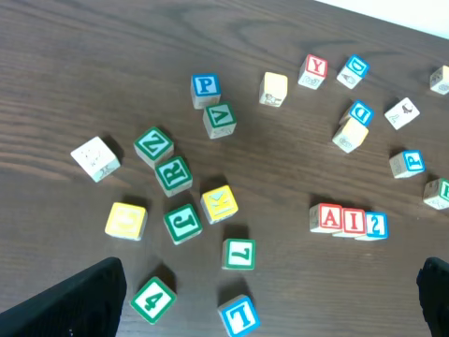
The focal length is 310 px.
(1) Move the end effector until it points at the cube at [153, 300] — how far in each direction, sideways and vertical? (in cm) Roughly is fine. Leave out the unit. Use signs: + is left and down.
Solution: (+11, +16)
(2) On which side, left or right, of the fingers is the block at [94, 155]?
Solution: left
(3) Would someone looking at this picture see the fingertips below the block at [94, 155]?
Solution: yes
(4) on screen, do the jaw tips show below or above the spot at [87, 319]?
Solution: above
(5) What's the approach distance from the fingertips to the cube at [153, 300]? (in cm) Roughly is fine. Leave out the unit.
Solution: 12
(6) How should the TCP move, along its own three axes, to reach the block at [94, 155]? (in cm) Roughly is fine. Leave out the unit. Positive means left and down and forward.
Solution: (+17, +5, +20)
